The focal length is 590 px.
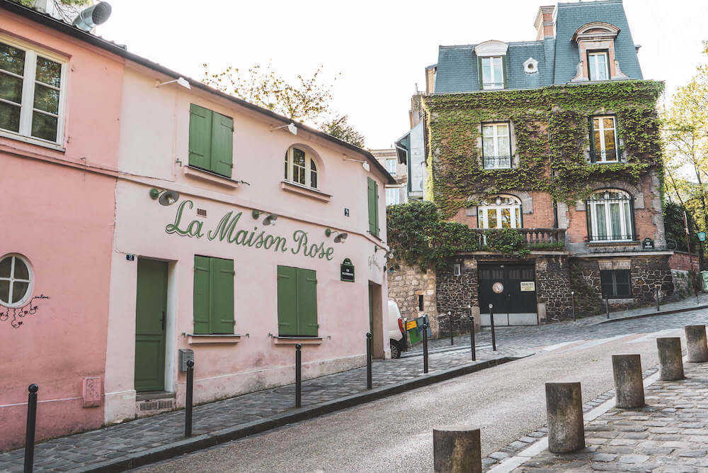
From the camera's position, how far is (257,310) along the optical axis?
11570mm

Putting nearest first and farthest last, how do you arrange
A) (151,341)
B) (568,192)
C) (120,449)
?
(120,449) < (151,341) < (568,192)

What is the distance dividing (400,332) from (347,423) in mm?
8671

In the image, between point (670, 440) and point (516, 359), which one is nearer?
point (670, 440)

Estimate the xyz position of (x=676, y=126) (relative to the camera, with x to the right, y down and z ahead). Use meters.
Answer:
(16.18, -5.51, 29.44)

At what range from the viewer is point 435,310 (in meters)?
24.6

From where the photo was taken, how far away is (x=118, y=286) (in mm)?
9125

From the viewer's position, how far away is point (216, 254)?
35.9ft

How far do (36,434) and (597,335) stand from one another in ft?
52.6

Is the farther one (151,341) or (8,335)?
(151,341)

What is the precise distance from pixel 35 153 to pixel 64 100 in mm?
1067

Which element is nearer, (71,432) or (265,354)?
(71,432)

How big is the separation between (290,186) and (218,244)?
242 centimetres

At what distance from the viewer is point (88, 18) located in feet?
35.6

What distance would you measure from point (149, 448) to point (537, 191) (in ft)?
76.5

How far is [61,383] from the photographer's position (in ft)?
26.7

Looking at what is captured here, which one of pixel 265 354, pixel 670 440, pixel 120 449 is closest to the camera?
pixel 670 440

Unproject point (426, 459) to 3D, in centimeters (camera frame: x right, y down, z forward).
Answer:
(74, 228, 599)

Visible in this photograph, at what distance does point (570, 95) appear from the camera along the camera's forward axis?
27500mm

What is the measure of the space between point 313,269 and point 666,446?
8761mm

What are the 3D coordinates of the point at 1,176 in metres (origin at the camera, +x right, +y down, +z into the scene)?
(-4.68, -0.79, 7.80)

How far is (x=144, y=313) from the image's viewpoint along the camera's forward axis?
9.77 metres

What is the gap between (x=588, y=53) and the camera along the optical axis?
28281mm
